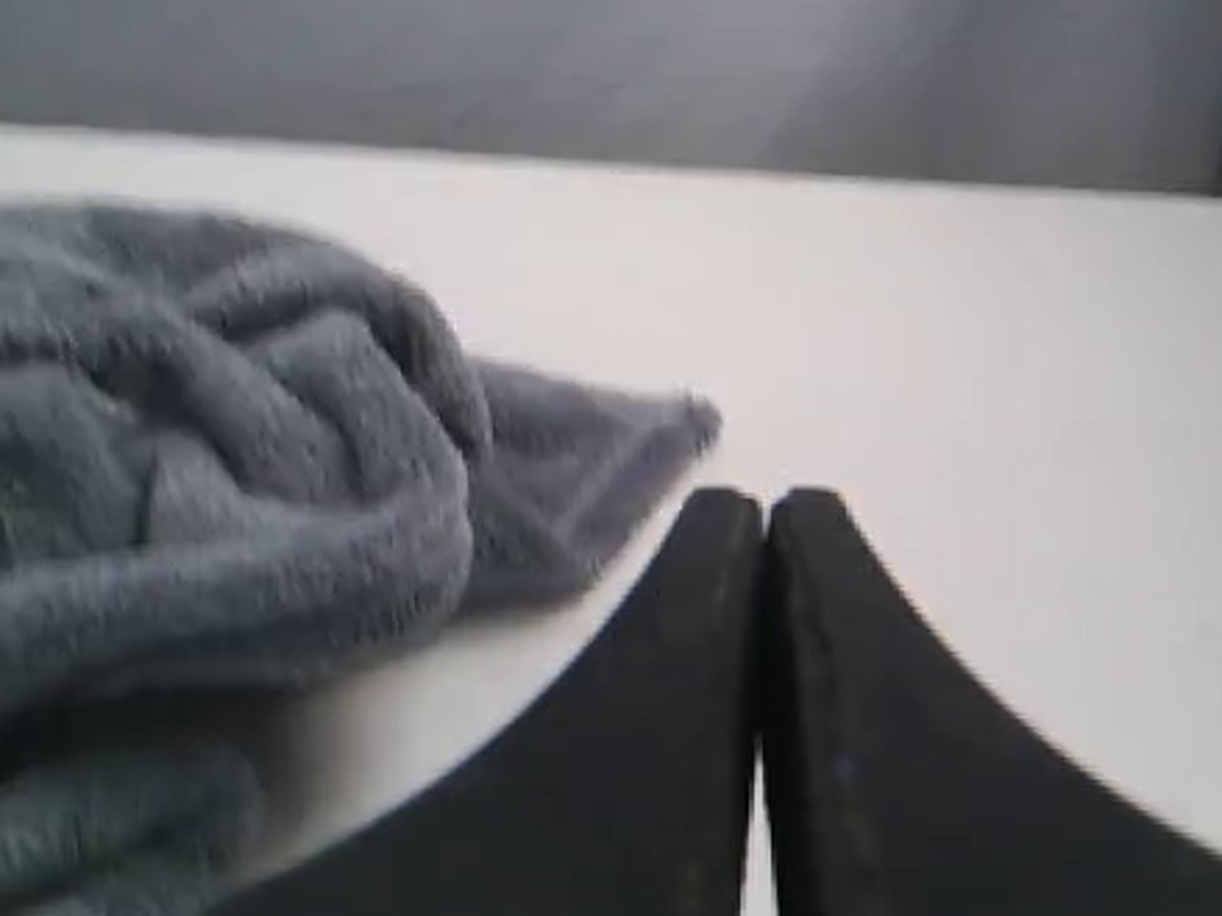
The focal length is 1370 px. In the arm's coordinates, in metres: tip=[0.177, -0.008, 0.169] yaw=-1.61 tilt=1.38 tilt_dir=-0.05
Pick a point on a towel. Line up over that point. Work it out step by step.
Towel: pixel (168, 471)
Going straight down, the gripper lands: below the image
Gap right in the image: about -0.131 m
Gap up in the image: about 0.176 m
Image right, in the arm's axes = (cos(yaw), sin(yaw)) = (cos(-1.61), sin(-1.61)) = (-0.039, -0.999)
Image up, in the arm's axes = (-sin(yaw), cos(yaw)) = (0.999, -0.039)
Move = gap right * image right + gap up * image up = -0.131 * (-0.039, -0.999) + 0.176 * (0.999, -0.039) = (0.181, 0.124) m
Goal = tip + move = (0.177, -0.008) + (0.181, 0.124) = (0.358, 0.116) m
Length of the move = sqrt(0.181^2 + 0.124^2) = 0.219 m
Lined up to begin with (within 0.02 m)? 0.219 >= 0.02, so no
